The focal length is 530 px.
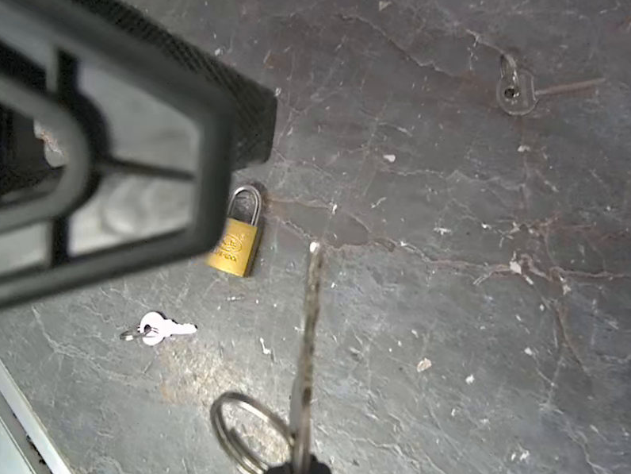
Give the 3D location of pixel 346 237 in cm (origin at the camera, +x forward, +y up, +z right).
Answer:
(25.4, 0.1, 1.4)

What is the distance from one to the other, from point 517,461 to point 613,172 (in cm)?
11.5

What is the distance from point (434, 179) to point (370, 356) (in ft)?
0.263

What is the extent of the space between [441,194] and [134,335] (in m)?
0.173

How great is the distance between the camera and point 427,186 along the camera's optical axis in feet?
0.804

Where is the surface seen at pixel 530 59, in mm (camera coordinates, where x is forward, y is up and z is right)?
(238, 75, 96)

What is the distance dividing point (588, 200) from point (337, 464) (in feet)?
0.490

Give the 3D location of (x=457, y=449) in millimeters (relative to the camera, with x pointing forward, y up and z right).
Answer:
(225, -80, 58)

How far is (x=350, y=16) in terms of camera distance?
27.2cm

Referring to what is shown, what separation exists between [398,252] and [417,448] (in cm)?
7.8

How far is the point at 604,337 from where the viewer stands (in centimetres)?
21.3

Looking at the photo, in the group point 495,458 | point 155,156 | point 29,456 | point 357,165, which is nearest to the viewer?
point 155,156

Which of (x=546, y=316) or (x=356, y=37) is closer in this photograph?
(x=546, y=316)

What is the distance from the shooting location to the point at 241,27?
0.293 meters

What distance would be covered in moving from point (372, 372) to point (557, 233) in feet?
0.315

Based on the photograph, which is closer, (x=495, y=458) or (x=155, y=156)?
(x=155, y=156)

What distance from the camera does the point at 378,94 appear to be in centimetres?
26.0

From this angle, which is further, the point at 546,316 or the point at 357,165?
the point at 357,165

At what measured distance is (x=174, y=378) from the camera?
0.272m

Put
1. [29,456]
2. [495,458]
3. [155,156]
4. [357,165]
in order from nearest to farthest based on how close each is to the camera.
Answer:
[155,156] < [495,458] < [357,165] < [29,456]

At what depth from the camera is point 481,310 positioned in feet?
0.753

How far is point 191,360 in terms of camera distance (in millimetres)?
271

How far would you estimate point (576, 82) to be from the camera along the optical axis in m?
0.230
